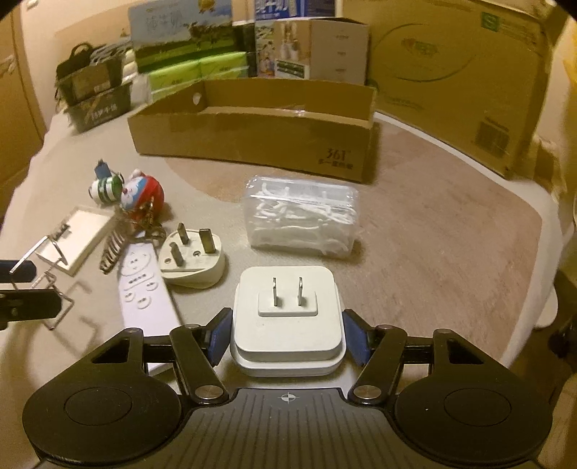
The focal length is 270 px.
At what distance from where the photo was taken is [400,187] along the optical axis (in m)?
0.29

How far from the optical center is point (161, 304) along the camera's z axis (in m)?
0.17

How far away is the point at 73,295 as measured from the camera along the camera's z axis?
18.7 cm

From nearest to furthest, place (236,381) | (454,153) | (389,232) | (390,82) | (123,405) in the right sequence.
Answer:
(123,405) < (236,381) < (389,232) < (454,153) < (390,82)

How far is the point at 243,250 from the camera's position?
0.734ft

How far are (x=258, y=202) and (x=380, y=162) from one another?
0.669 ft

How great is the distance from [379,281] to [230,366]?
127mm

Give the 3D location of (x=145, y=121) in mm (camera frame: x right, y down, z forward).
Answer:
(-199, -177, 304)

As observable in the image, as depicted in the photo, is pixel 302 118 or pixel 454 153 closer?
pixel 302 118

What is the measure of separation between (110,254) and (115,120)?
0.56 metres

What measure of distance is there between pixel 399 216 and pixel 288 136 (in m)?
0.14

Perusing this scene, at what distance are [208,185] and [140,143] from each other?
165 millimetres

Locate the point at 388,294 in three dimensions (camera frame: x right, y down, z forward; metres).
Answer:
(0.075, 0.033, 0.192)

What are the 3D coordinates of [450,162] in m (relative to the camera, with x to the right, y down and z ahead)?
(0.242, -0.131, 0.336)

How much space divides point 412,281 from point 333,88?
0.36m

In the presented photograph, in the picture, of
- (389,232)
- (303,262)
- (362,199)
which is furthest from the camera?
(362,199)

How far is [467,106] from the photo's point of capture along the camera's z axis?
0.31m

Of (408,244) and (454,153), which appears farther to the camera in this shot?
(454,153)

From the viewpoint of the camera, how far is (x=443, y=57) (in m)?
0.29

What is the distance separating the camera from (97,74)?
0.43 metres

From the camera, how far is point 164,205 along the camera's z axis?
267mm

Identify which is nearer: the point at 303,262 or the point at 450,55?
the point at 303,262

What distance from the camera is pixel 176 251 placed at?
18.3cm
